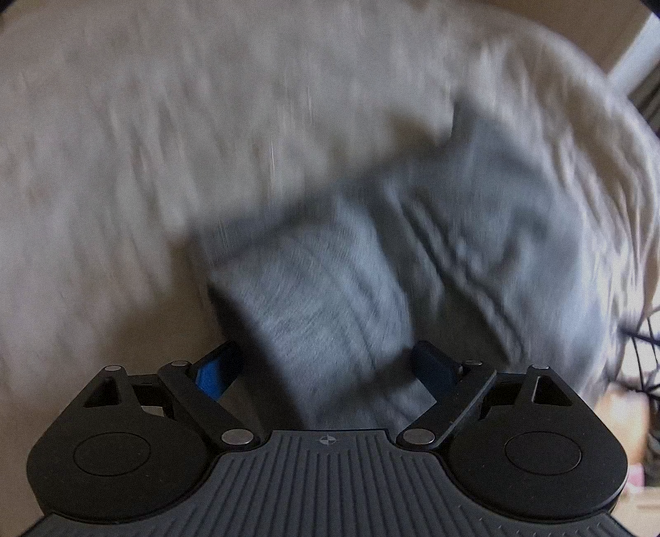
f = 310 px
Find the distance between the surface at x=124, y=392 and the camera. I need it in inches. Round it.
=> 3
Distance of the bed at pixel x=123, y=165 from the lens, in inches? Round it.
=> 8
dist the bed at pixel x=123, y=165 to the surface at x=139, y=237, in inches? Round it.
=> 3
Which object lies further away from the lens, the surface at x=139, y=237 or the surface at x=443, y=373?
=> surface at x=139, y=237
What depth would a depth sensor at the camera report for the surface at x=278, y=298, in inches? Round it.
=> 5
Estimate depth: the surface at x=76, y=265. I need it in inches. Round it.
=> 6
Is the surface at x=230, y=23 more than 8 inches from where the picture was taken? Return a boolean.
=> True
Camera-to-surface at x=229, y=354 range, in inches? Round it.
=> 5
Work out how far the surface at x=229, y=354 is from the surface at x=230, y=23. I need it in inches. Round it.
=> 17
